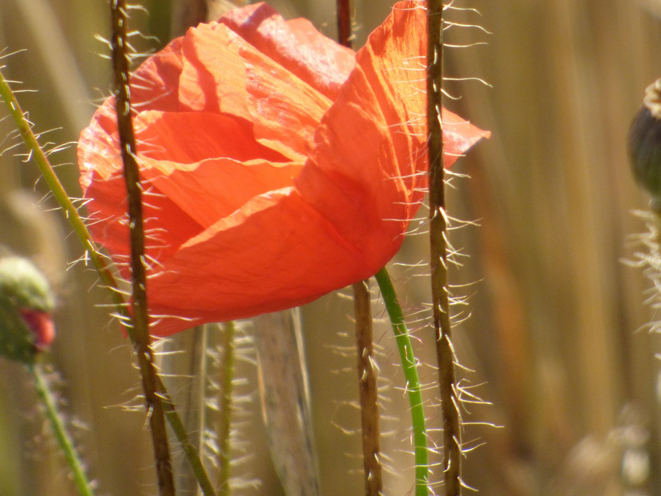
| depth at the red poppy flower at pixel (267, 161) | 16.4 centimetres |
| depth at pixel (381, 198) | 16.9 centimetres |
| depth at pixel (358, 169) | 16.5 centimetres |
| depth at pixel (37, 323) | 22.5 centimetres |
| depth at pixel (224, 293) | 16.5 centimetres |
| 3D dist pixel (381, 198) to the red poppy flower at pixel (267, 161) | 1.5 centimetres |
